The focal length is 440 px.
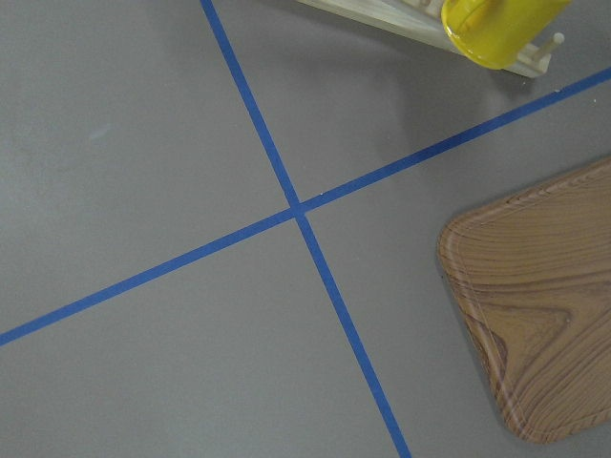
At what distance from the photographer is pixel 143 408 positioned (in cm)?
41.3

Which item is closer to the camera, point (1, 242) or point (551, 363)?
point (551, 363)

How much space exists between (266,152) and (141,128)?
4.73 inches

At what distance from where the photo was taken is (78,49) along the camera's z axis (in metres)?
0.419

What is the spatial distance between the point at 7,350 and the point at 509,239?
475 mm

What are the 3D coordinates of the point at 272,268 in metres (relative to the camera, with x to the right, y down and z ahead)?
(-0.031, 0.035, 0.412)

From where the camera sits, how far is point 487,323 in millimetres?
393

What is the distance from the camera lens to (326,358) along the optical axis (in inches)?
16.14

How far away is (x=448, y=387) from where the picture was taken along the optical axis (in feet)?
1.335

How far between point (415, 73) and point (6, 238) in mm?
415

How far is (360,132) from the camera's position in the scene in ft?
1.353

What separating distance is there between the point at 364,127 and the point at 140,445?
363mm

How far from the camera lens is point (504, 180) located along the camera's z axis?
1.340ft

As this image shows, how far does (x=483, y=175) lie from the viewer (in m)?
0.409

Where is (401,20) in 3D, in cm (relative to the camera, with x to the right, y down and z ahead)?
(8.5, -18.8, 39.4)

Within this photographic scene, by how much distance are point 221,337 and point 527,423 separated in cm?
28.5

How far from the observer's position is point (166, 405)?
1.354ft

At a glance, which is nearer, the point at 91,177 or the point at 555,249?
the point at 555,249

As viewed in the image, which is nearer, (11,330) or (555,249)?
(555,249)

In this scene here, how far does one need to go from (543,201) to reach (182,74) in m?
0.349

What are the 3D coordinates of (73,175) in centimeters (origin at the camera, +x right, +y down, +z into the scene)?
(-21.8, -5.3, 41.8)
